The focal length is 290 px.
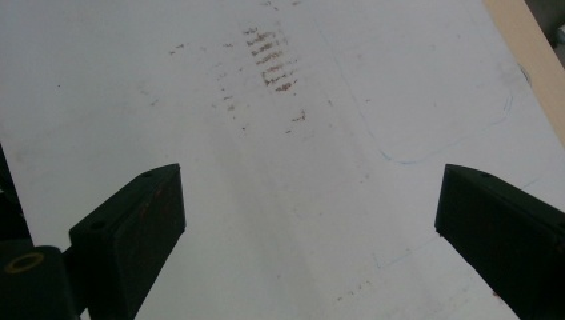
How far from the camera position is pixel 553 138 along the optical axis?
0.32 m

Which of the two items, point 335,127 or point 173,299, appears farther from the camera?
point 335,127

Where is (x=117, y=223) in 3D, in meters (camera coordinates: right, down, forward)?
(-0.034, 0.013, 0.060)

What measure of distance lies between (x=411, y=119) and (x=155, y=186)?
0.28 m

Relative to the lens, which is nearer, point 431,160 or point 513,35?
point 431,160

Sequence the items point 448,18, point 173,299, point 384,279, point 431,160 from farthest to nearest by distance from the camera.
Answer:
point 448,18 > point 431,160 > point 384,279 > point 173,299

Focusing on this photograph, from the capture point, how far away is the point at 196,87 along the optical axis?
0.27m

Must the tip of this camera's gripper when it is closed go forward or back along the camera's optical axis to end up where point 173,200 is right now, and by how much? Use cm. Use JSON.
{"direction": "back", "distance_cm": 2.6}

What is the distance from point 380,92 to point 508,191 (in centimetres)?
23.8

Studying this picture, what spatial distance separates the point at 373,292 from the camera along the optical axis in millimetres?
258

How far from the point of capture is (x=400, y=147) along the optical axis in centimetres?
28.7

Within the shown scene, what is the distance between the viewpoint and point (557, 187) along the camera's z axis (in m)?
0.31

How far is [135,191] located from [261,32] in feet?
0.83

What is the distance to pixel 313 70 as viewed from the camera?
28.8 centimetres

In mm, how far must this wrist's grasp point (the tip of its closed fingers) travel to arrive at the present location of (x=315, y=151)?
163

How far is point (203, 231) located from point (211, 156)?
6.5cm

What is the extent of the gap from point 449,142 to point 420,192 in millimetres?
65

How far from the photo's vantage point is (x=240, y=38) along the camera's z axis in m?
0.28

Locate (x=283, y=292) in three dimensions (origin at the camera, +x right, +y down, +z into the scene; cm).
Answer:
(0.1, 11.4, 24.7)

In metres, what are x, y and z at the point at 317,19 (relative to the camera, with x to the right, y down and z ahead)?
(0.037, -0.145, 0.299)

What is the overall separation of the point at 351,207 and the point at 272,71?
0.490 ft

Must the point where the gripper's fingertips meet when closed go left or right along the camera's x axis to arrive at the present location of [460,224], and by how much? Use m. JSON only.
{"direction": "right", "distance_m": 0.044}

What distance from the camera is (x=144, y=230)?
6.8cm

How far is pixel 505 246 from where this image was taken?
0.07 meters

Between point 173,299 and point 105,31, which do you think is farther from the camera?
point 105,31

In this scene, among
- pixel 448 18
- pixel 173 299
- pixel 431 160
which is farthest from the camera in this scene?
pixel 448 18

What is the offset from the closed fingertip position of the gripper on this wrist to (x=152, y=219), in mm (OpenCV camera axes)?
(-41, 8, -40)
